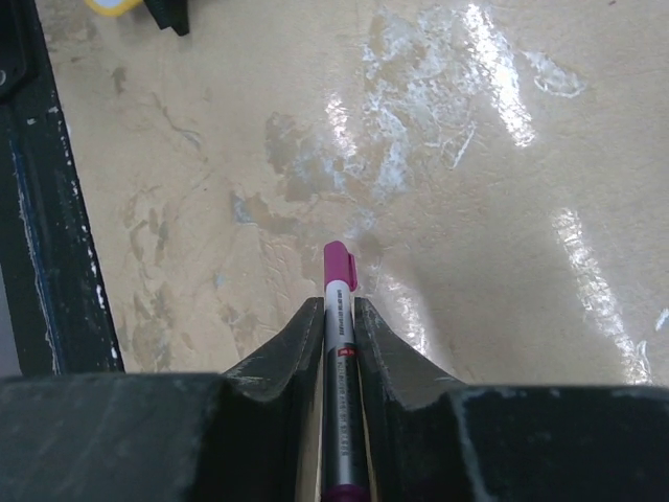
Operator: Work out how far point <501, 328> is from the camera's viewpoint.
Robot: 0.196 metres
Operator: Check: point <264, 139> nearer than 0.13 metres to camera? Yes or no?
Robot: No
